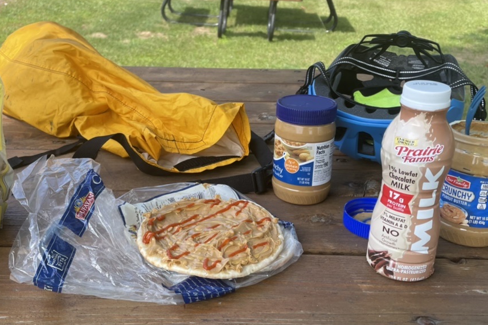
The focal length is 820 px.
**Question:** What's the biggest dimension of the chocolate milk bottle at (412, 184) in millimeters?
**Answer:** 189 millimetres

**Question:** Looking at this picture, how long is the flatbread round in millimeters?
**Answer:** 152 millimetres

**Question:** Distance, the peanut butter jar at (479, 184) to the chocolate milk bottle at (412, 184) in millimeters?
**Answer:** 104 millimetres

